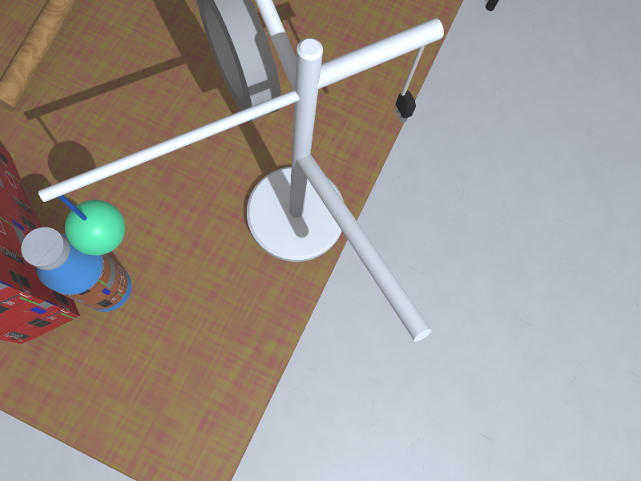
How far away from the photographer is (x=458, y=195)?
4.866ft

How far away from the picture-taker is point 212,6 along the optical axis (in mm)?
386

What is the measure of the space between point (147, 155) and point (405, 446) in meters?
1.149

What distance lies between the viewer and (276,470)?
4.111 ft

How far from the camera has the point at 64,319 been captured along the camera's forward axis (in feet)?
1.709

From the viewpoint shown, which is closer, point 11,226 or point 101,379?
point 11,226

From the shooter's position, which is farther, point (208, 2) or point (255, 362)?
point (255, 362)

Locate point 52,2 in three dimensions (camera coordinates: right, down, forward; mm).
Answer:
(-302, -268, 606)

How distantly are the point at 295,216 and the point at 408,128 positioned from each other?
41.18 inches

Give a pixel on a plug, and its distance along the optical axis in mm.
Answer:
(405, 106), 426 mm

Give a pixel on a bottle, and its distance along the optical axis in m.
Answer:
(76, 271), 0.427 m

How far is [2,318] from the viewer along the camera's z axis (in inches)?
17.39

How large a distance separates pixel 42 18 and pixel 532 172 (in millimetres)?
1293

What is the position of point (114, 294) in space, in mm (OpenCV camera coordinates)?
(-194, 51, 508)

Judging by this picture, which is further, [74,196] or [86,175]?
[74,196]

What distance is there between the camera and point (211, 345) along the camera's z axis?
538 mm

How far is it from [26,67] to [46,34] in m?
0.046

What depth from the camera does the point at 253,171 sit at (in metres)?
0.593

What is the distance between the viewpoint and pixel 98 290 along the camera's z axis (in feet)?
1.543
